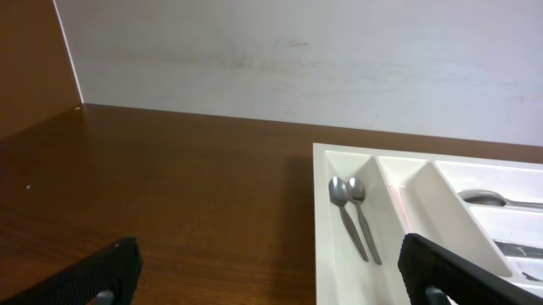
| the spoon located at x=355, y=185 left or right of hand | right |
| end effector to the spoon located at x=355, y=185 axial | 270 millimeters |
